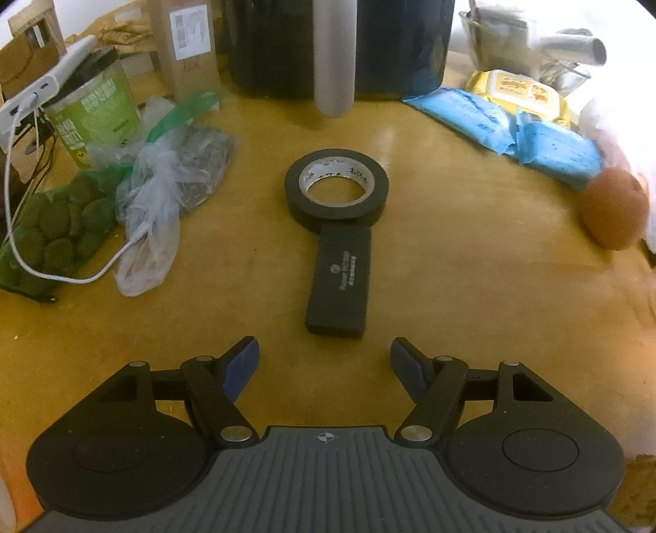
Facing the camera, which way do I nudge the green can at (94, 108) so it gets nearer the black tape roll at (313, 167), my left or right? left
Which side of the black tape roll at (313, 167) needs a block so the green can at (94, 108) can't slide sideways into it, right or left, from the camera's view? left
